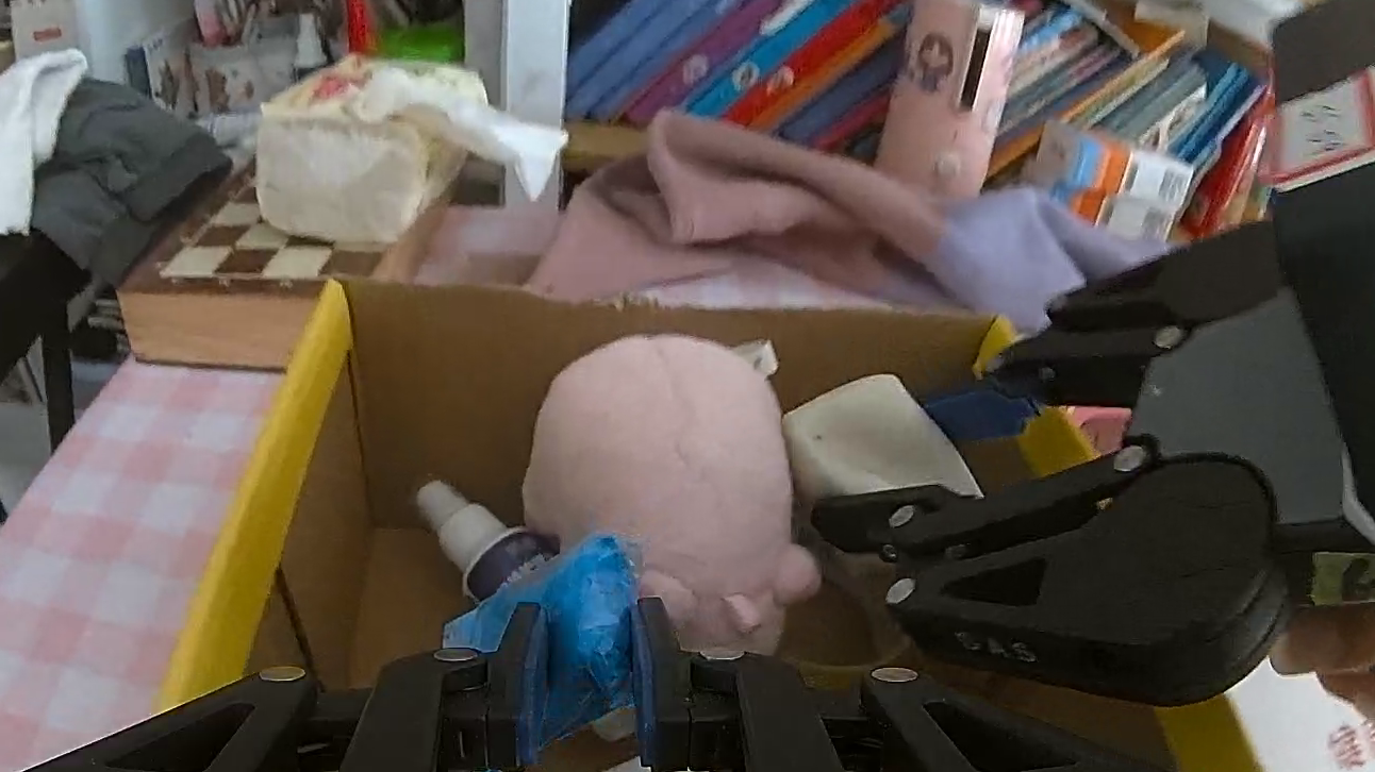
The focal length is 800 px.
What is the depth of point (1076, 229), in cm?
48.1
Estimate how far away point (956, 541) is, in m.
0.159
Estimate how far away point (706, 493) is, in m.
0.203
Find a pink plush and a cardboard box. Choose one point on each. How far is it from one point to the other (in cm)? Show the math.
Pink plush: at (656, 435), depth ≈ 21.0 cm
Cardboard box: at (408, 382), depth ≈ 27.0 cm
Offset in the image plane ≈ 8.3 cm
Depth offset = 27.0 - 21.0 = 6.0 cm
Straight-line distance = √(offset in the image plane² + depth offset²) = √(8.3² + 6.0²) = 10.2 cm
